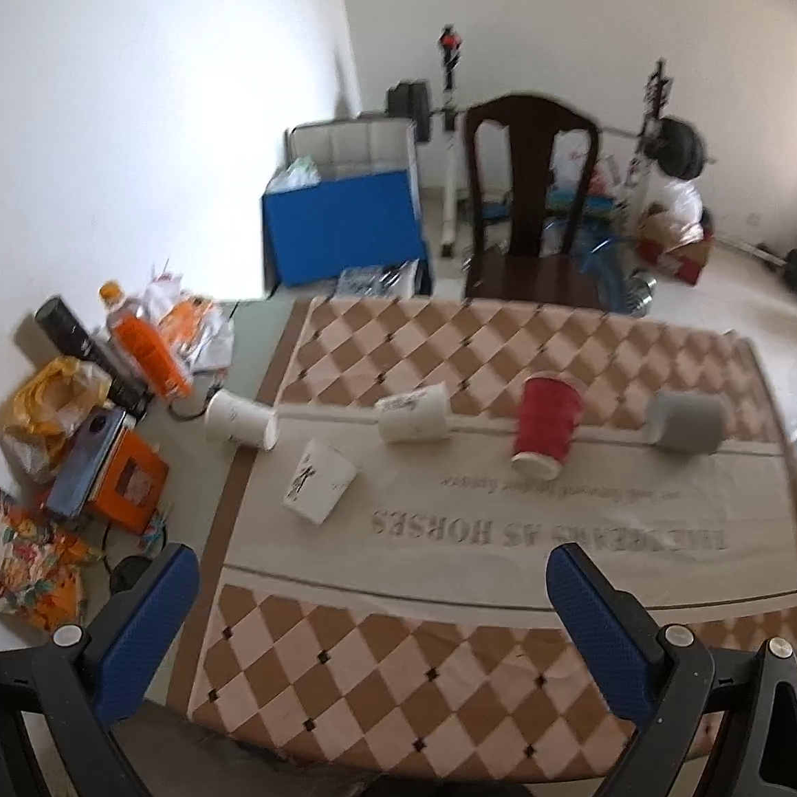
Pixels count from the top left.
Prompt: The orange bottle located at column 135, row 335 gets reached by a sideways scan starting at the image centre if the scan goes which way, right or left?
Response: left

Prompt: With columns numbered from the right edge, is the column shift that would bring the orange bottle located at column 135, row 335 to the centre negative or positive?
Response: negative

